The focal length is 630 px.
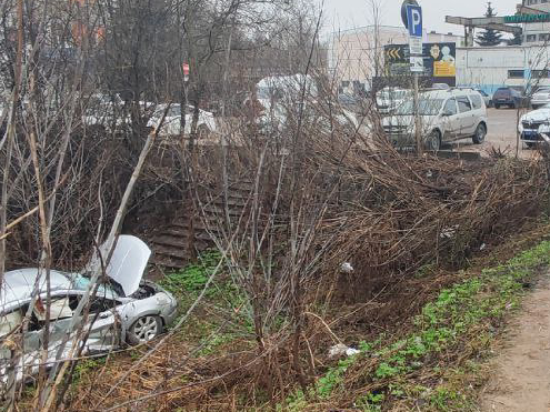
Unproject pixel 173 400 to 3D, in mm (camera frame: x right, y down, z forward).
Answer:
(-593, 1216, 4193)

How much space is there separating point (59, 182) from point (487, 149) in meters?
12.7

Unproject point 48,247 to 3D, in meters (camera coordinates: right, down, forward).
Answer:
(-0.70, 0.13, 2.25)

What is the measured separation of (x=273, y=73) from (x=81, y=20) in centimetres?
497

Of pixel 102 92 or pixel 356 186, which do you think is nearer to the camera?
pixel 356 186

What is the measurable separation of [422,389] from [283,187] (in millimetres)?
3565

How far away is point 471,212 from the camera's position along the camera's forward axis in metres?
8.61

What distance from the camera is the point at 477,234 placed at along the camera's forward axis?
8693 mm

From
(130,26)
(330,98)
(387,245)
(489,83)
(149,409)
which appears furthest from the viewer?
(489,83)

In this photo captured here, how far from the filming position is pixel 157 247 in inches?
480

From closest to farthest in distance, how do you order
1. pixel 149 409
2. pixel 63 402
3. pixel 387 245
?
pixel 63 402, pixel 149 409, pixel 387 245

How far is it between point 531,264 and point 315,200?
2.59 meters

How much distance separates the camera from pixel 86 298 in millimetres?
2467

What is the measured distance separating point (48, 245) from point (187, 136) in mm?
9449

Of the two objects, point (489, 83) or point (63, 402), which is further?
point (489, 83)

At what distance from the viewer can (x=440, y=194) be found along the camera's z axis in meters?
9.25

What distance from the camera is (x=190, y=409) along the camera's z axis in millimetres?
4072

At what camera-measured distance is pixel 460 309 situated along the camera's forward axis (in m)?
5.88

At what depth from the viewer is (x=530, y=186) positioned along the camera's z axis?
31.5 ft

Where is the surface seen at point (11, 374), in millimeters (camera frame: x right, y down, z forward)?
(-756, 505, 2111)

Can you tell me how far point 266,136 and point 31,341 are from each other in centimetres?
448

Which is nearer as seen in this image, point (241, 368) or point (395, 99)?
point (241, 368)

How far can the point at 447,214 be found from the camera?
342 inches
